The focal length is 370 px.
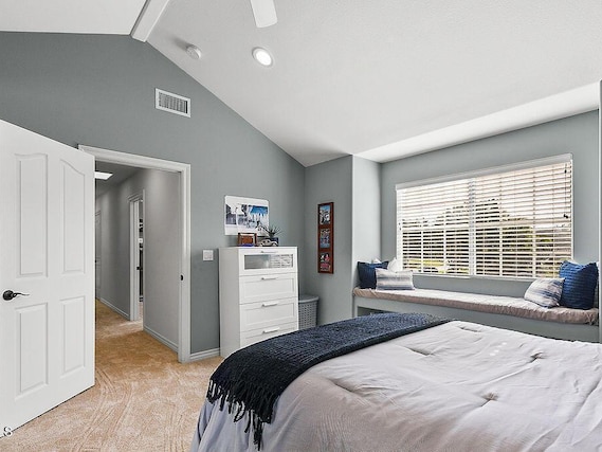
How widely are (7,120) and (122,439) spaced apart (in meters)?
2.43

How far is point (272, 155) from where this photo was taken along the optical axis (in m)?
4.53

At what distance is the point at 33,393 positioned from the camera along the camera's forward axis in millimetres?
2519

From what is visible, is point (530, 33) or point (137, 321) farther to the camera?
point (137, 321)

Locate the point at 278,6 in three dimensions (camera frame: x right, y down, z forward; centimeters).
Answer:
(-16, -158, 267)

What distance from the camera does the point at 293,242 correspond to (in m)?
4.74

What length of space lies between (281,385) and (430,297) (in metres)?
2.56

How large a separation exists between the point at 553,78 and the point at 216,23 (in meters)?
2.59

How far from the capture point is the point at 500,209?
3.73 m

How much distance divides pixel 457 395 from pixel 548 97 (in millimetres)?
2604

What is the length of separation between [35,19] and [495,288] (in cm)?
455

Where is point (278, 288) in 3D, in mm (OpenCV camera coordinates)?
(-236, 662, 3943)

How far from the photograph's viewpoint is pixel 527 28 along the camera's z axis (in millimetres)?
2310

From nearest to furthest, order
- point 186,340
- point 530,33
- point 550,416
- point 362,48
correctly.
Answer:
point 550,416
point 530,33
point 362,48
point 186,340

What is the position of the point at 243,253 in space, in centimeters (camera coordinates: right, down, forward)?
(-57, 27, 369)

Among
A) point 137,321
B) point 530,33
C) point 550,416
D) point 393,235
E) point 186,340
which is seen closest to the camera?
point 550,416

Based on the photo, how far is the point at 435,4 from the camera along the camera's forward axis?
2.34m

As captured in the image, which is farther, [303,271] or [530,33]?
[303,271]

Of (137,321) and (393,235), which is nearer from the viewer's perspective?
(393,235)

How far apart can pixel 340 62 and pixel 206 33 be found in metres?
1.17

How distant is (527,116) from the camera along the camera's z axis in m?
3.23

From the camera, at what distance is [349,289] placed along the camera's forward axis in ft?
14.2

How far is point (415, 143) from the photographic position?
3.99 metres
